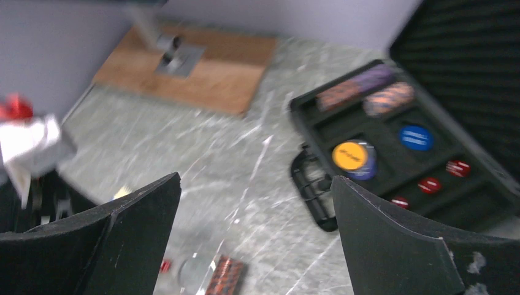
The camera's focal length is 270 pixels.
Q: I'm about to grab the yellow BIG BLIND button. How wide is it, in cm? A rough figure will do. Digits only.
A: 5
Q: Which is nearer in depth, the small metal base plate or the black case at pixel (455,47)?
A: black case
